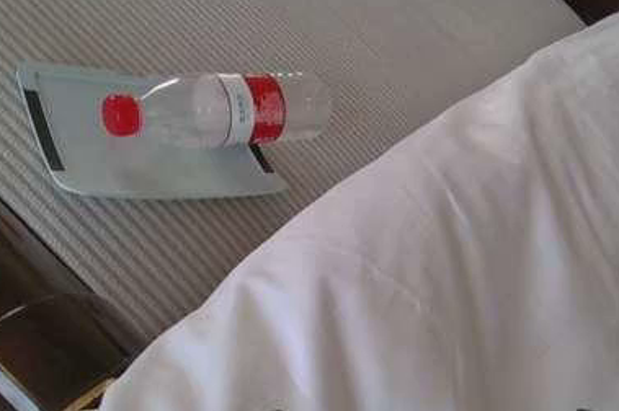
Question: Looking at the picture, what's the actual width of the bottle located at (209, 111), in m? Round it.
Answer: 0.06 m

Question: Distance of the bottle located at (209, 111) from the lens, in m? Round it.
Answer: 0.55 m

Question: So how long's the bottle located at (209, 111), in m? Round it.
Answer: 0.21 m

